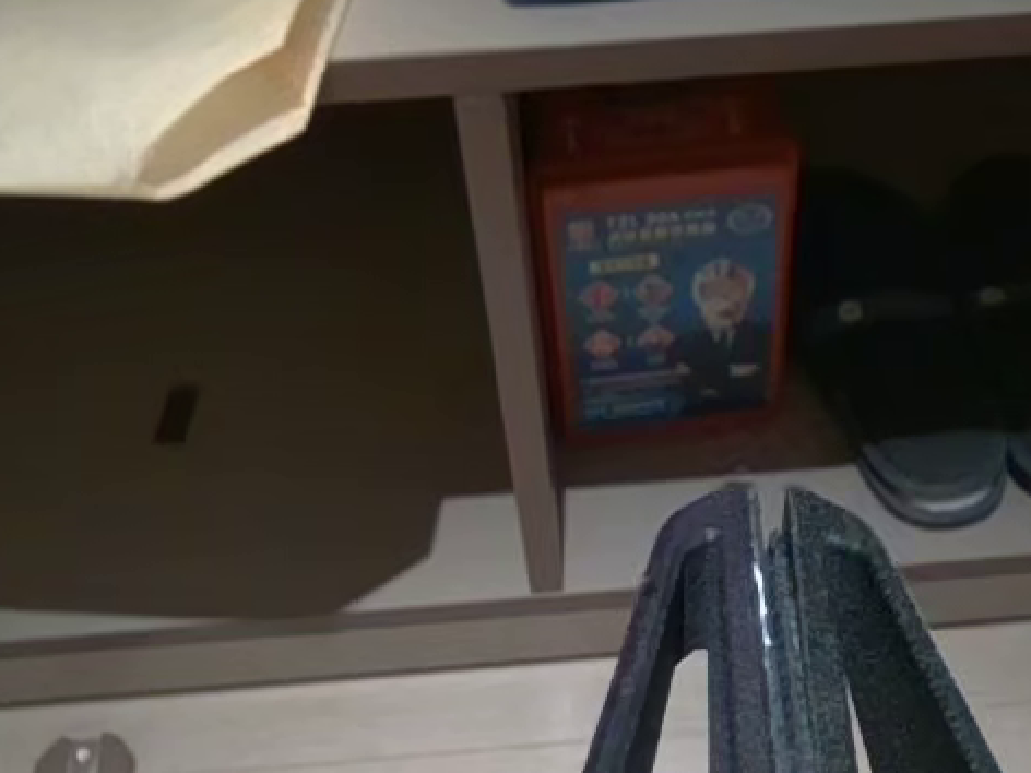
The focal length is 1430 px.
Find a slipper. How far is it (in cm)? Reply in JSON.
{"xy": [883, 335], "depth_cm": 85.1}
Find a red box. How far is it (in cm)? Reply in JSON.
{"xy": [660, 160], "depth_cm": 71.0}
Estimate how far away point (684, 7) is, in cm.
52.4
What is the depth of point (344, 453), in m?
0.857
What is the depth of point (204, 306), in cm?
91.8
